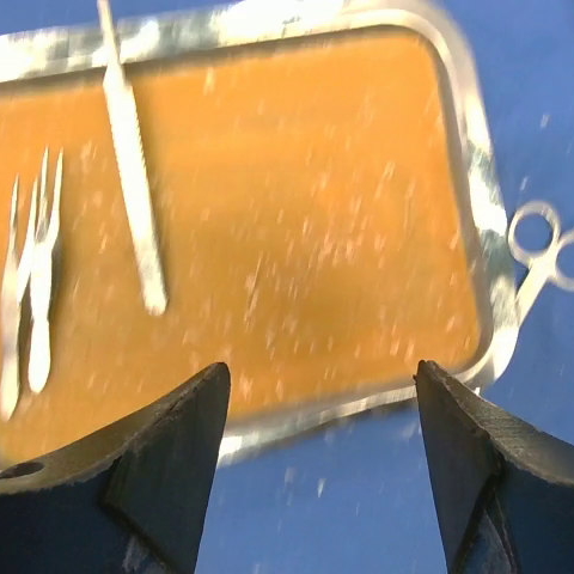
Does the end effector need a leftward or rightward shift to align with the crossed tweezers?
left

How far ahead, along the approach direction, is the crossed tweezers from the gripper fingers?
5.6 cm

